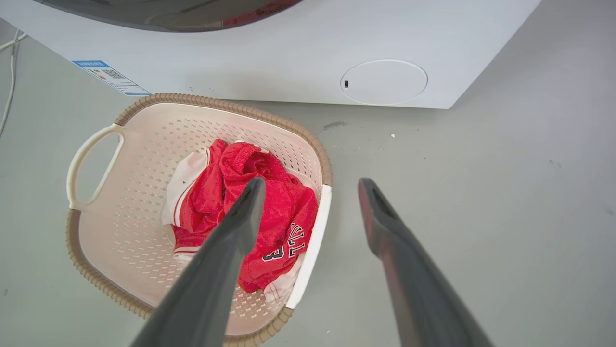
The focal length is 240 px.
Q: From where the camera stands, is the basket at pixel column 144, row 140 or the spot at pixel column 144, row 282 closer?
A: the spot at pixel column 144, row 282
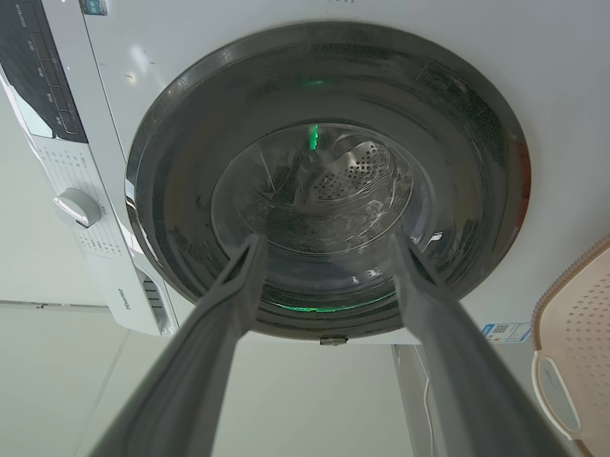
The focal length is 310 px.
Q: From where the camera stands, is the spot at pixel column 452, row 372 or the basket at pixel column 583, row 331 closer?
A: the spot at pixel column 452, row 372
